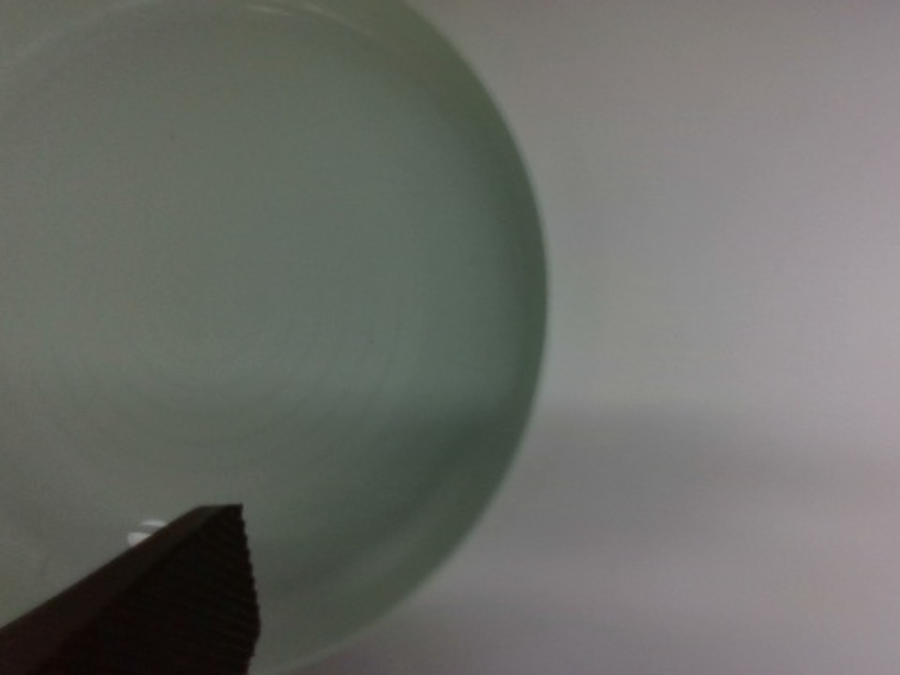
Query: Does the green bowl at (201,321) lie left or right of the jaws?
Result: left
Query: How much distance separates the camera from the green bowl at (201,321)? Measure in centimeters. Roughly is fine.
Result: 23
